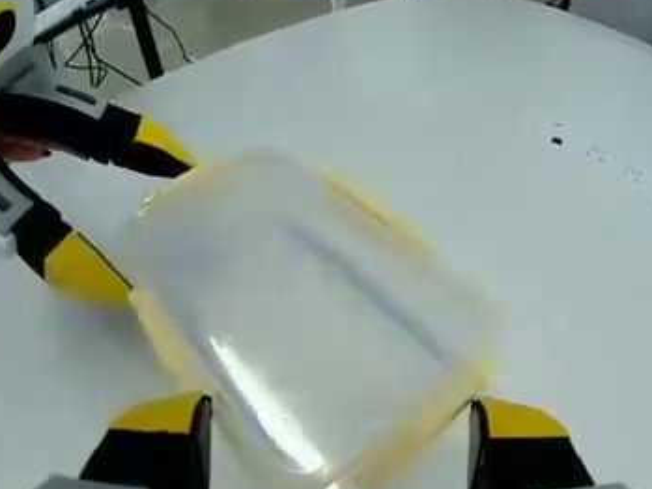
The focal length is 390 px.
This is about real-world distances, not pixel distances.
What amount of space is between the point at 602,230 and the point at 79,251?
323 millimetres

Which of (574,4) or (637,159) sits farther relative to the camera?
(574,4)

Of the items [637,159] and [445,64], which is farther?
[445,64]

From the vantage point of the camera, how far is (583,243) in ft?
0.772

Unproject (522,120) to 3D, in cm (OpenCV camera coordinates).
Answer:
(19.6, -12.1, 34.3)

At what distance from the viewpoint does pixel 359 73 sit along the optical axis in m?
0.435

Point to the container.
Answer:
(305, 321)

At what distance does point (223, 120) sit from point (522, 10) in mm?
656

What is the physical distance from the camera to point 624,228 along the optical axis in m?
0.238

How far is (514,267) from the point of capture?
232 mm

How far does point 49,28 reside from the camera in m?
0.427

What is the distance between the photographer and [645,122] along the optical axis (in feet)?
1.084

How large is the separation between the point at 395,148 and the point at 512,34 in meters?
0.398

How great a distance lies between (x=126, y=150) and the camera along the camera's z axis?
0.191m

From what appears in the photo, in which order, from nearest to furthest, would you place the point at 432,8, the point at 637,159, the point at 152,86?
the point at 637,159
the point at 152,86
the point at 432,8

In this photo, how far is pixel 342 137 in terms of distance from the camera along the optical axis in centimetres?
34.5

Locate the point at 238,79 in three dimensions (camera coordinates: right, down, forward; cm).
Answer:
(-11.5, -21.1, 46.4)

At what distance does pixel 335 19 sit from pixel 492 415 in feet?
2.225
